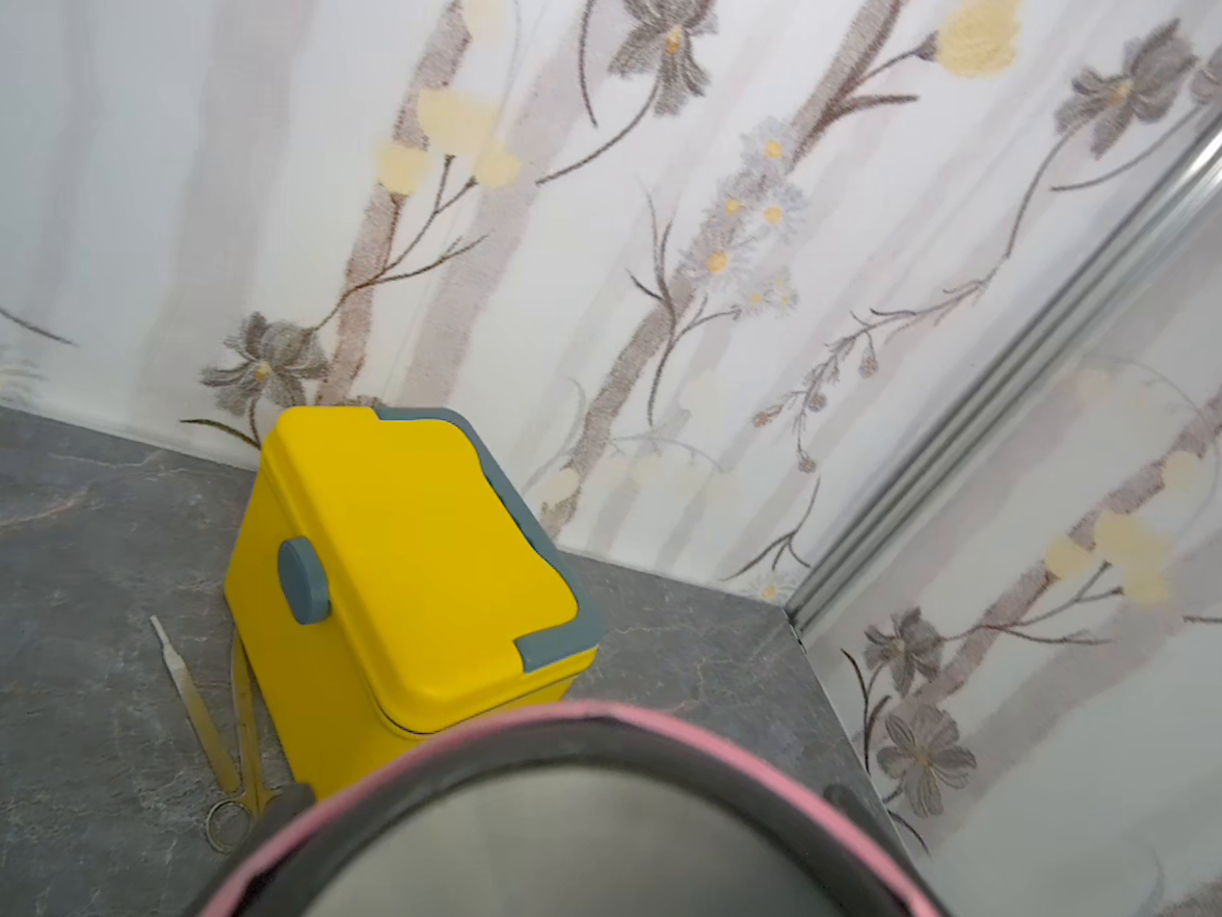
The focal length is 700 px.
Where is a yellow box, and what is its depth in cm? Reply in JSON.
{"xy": [415, 617], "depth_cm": 36.1}
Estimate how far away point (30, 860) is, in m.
0.33
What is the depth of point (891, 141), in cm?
59.4
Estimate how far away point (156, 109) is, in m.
0.46
